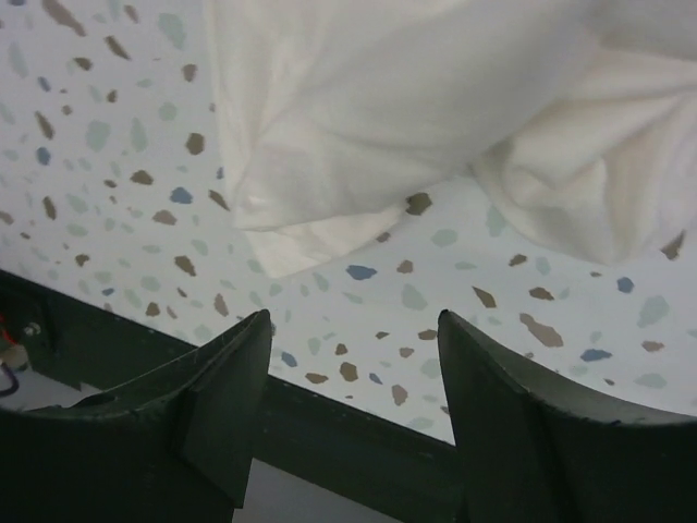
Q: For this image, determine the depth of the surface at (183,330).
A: 36.2 cm
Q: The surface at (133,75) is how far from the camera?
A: 26.0 cm
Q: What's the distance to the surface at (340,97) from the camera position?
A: 16.8 cm
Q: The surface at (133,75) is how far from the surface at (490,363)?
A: 27.3 cm
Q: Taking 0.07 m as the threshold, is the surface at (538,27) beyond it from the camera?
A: Yes
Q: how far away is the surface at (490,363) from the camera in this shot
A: 9.5 cm
